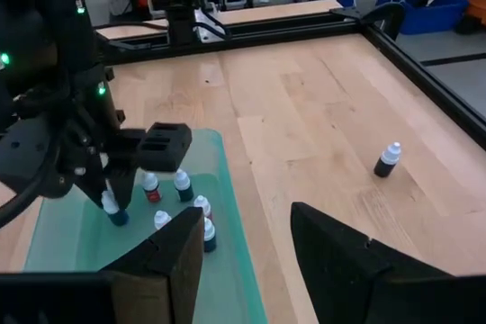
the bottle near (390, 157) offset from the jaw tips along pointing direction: 22 centimetres
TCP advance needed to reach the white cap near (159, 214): 16 centimetres
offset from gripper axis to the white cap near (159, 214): 7 centimetres to the left, 10 centimetres down
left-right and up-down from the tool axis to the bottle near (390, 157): 18 centimetres to the right, 6 centimetres down
